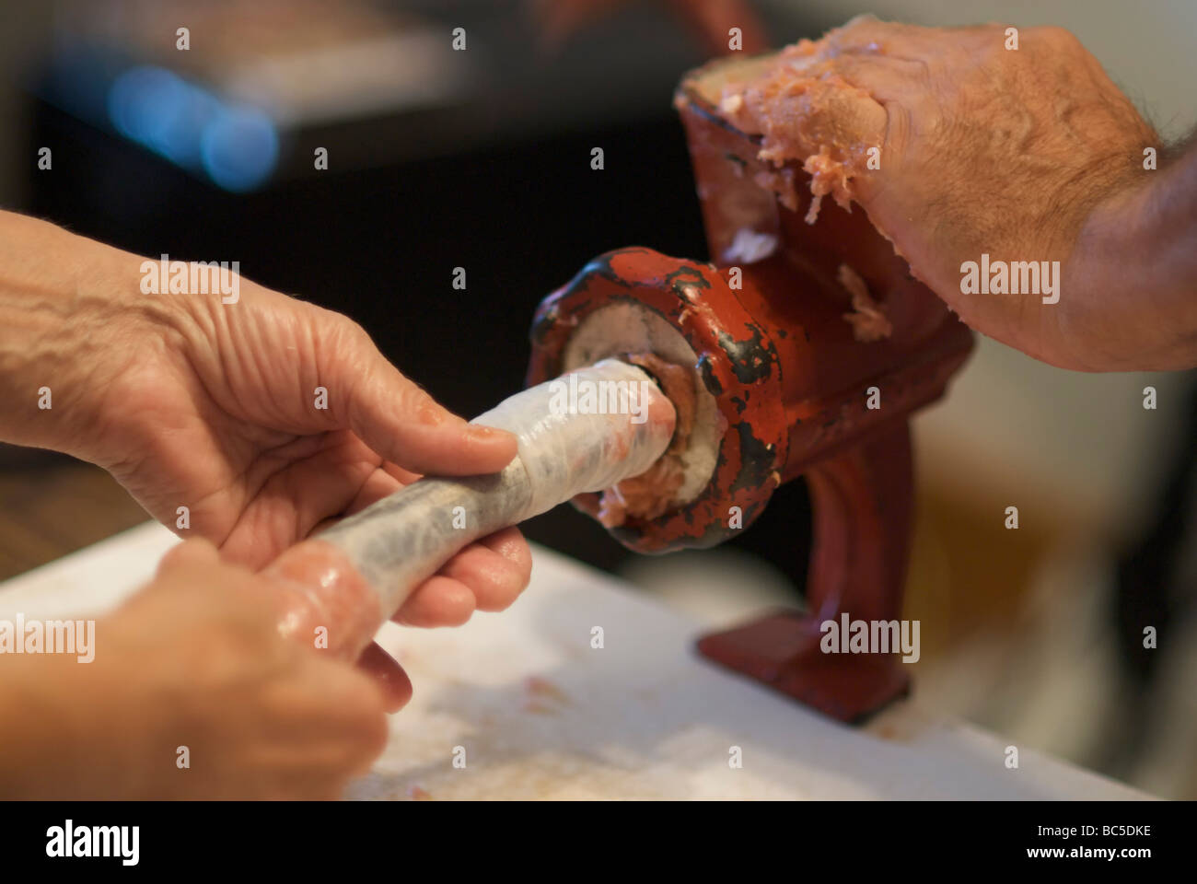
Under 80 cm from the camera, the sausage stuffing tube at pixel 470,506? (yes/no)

yes

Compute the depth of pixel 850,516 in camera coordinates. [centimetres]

Approximately 66.3 cm.

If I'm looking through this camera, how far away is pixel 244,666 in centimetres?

It's roughly 44.0 cm from the lens.

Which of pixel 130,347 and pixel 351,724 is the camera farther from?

Pixel 130,347 is the more distant one.

